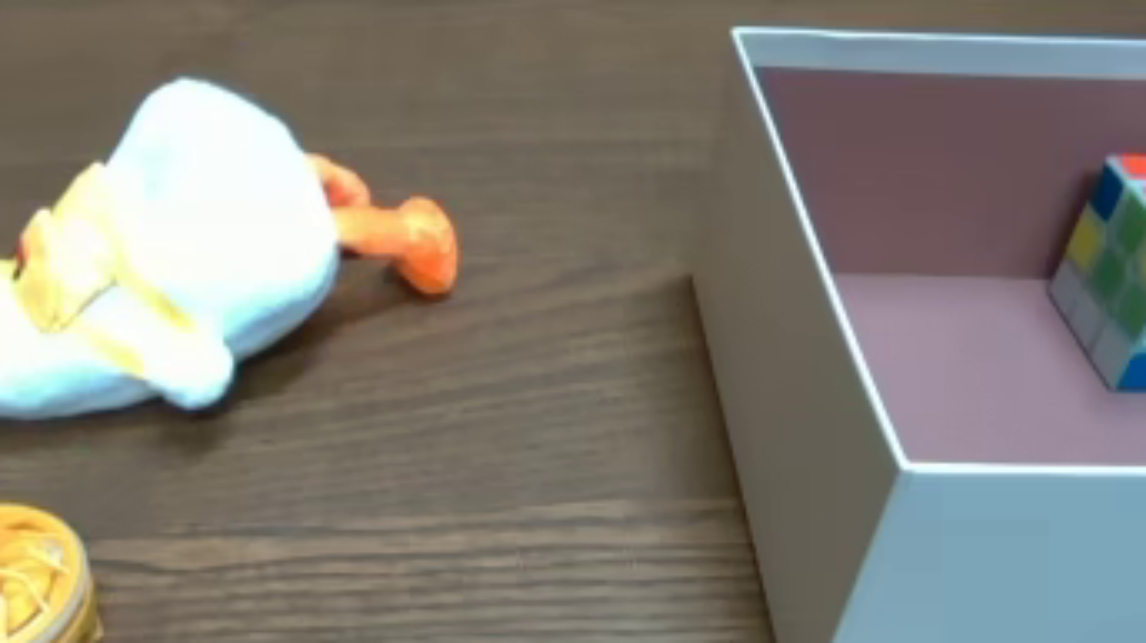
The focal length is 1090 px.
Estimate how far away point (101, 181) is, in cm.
30.7
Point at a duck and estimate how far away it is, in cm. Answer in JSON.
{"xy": [164, 274], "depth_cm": 30.2}
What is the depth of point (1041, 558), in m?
0.216
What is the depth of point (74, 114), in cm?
46.9
